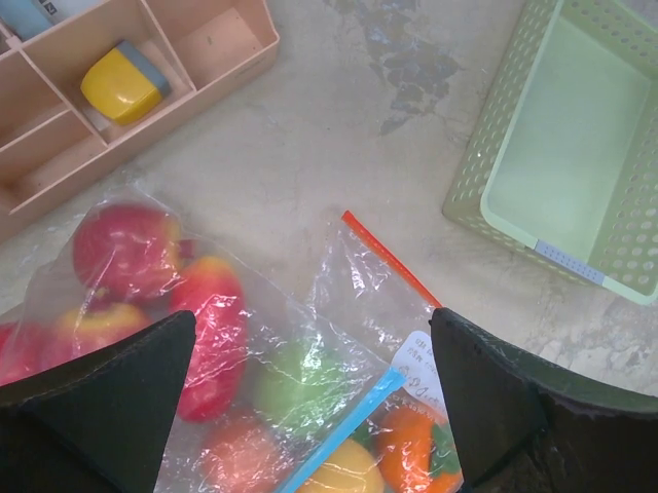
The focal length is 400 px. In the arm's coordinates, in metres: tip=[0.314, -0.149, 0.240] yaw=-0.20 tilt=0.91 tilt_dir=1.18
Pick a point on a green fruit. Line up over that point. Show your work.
Green fruit: pixel (302, 394)
Where the gripper would land: (270, 293)
Gap right in the picture ~ 0.022 m
Gap up in the picture ~ -0.073 m
Picture right, in the arm's axes = (cos(yaw), sin(yaw)) = (cos(-0.20), sin(-0.20)) = (0.980, -0.199)
Picture up, in the arm's axes = (-sin(yaw), cos(yaw)) = (0.199, 0.980)
Move = gap right * picture right + gap up * picture up = 0.022 * (0.980, -0.199) + (-0.073) * (0.199, 0.980) = (0.007, -0.076) m
Goal = tip + move = (0.314, -0.149) + (0.007, -0.076) = (0.321, -0.225) m
Length of the move = sqrt(0.007**2 + (-0.076)**2) = 0.076 m
Lined up before moving (within 0.02 m)? 0.076 >= 0.02, so no
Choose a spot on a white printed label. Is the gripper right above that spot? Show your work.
White printed label: pixel (414, 356)
Where the gripper would land: (270, 293)
Gap right in the picture ~ 0.133 m
Gap up in the picture ~ -0.061 m
Picture right, in the arm's axes = (cos(yaw), sin(yaw)) = (cos(-0.20), sin(-0.20)) = (0.980, -0.199)
Picture up, in the arm's axes = (-sin(yaw), cos(yaw)) = (0.199, 0.980)
Move = gap right * picture right + gap up * picture up = 0.133 * (0.980, -0.199) + (-0.061) * (0.199, 0.980) = (0.118, -0.086) m
Goal = tip + move = (0.314, -0.149) + (0.118, -0.086) = (0.432, -0.235) m
Length of the move = sqrt(0.118**2 + (-0.086)**2) = 0.146 m
Lined up (within 0.02 m)? 0.146 >= 0.02, so no
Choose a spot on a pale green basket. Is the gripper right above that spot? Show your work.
Pale green basket: pixel (556, 180)
Where the gripper would land: (270, 293)
Gap right in the picture ~ 0.323 m
Gap up in the picture ~ 0.119 m
Picture right, in the arm's axes = (cos(yaw), sin(yaw)) = (cos(-0.20), sin(-0.20)) = (0.980, -0.199)
Picture up, in the arm's axes = (-sin(yaw), cos(yaw)) = (0.199, 0.980)
Move = gap right * picture right + gap up * picture up = 0.323 * (0.980, -0.199) + 0.119 * (0.199, 0.980) = (0.340, 0.052) m
Goal = tip + move = (0.314, -0.149) + (0.340, 0.052) = (0.654, -0.097) m
Length of the move = sqrt(0.340**2 + 0.052**2) = 0.344 m
Lined up (within 0.02 m)? 0.344 >= 0.02, so no
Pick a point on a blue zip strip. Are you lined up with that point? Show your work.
Blue zip strip: pixel (392, 380)
Where the gripper would land: (270, 293)
Gap right in the picture ~ 0.089 m
Gap up in the picture ~ -0.065 m
Picture right, in the arm's axes = (cos(yaw), sin(yaw)) = (cos(-0.20), sin(-0.20)) = (0.980, -0.199)
Picture up, in the arm's axes = (-sin(yaw), cos(yaw)) = (0.199, 0.980)
Move = gap right * picture right + gap up * picture up = 0.089 * (0.980, -0.199) + (-0.065) * (0.199, 0.980) = (0.074, -0.081) m
Goal = tip + move = (0.314, -0.149) + (0.074, -0.081) = (0.388, -0.230) m
Length of the move = sqrt(0.074**2 + (-0.081)**2) = 0.110 m
Lined up (within 0.02 m)? 0.110 >= 0.02, so no
